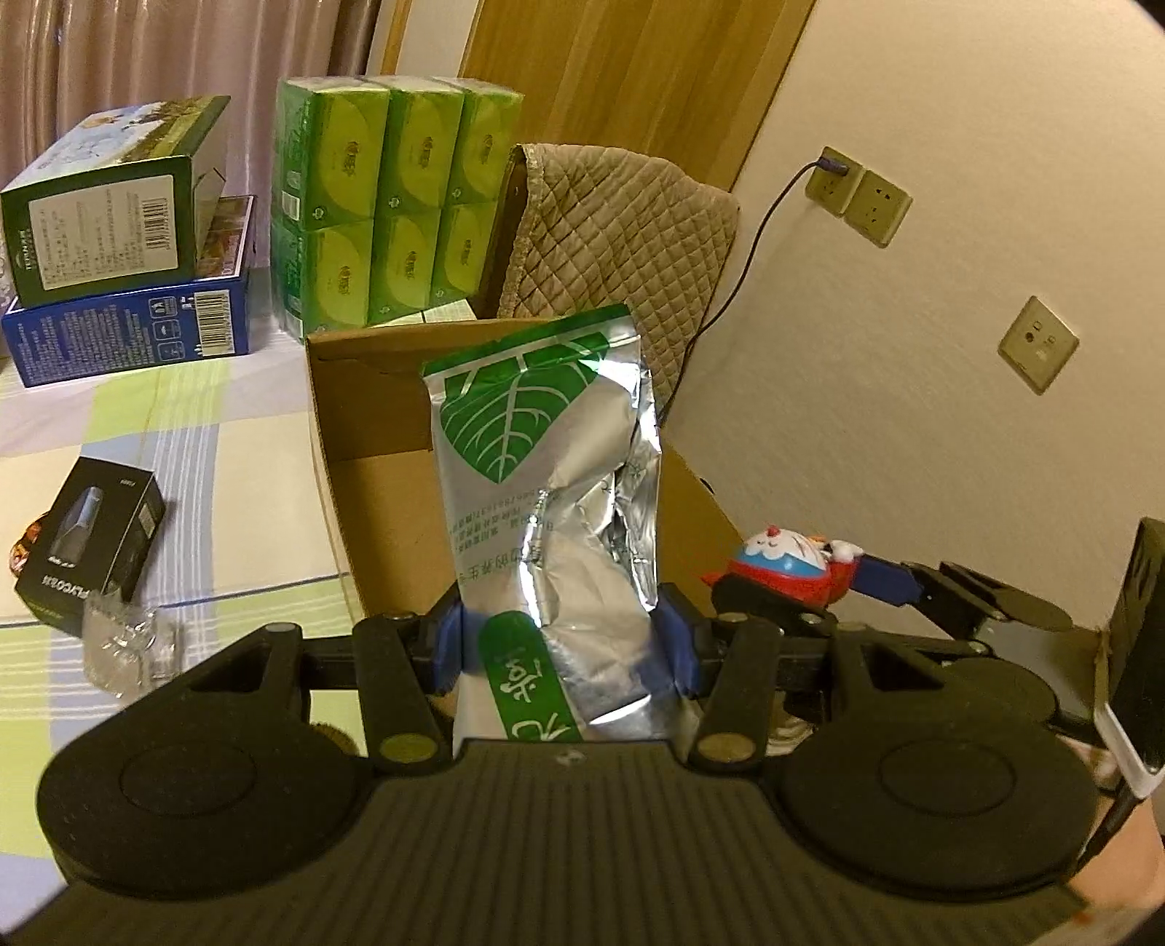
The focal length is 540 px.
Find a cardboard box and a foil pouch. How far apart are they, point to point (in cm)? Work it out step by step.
Cardboard box: at (373, 458), depth: about 44.1 cm
Foil pouch: at (544, 418), depth: about 14.4 cm
Offset in the image plane: about 15.9 cm
Depth offset = 44.1 - 14.4 = 29.7 cm
Total distance = sqrt(offset in the image plane^2 + depth offset^2) = sqrt(15.9^2 + 29.7^2) = 33.7 cm
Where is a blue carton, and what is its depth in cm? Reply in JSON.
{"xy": [196, 320], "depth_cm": 41.9}
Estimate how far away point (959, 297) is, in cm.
54.4
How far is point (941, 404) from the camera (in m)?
0.596
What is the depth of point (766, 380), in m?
0.859
